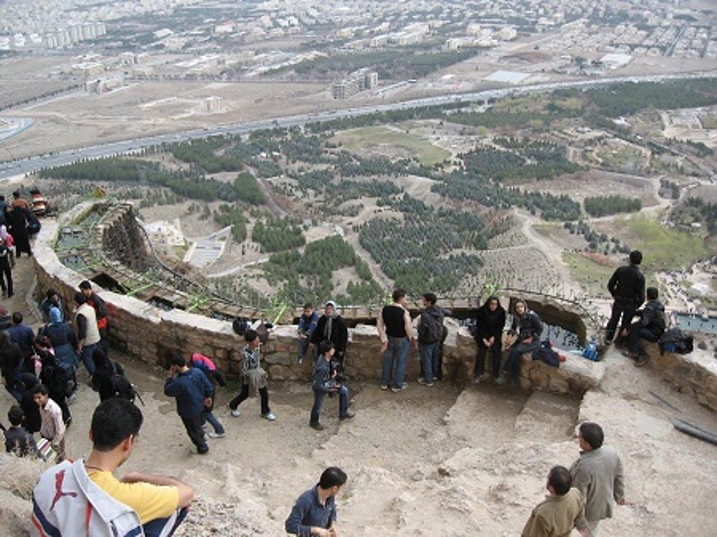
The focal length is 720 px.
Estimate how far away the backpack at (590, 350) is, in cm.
935.2
